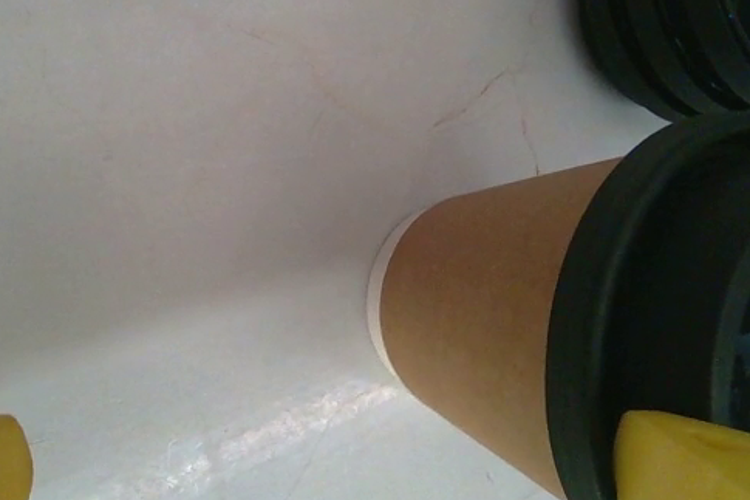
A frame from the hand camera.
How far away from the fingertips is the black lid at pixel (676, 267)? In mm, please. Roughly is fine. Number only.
61
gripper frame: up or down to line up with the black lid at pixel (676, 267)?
up
